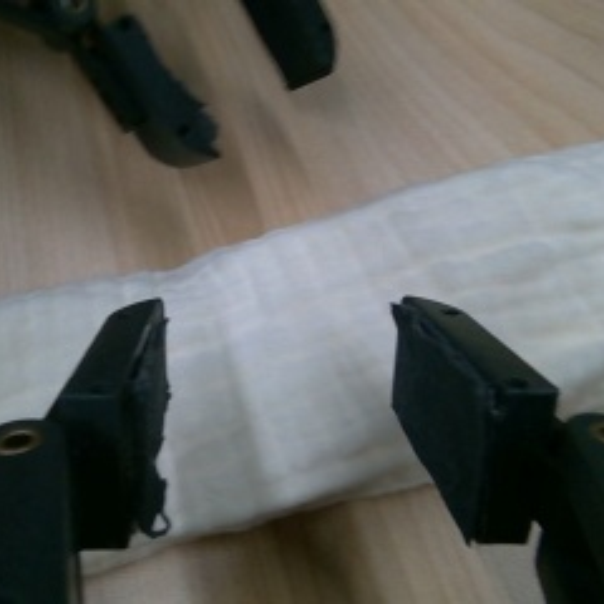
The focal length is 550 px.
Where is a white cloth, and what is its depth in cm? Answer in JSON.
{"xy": [595, 245], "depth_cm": 13.6}
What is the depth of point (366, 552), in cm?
11.8
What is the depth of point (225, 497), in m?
0.124
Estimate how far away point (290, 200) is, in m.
0.167
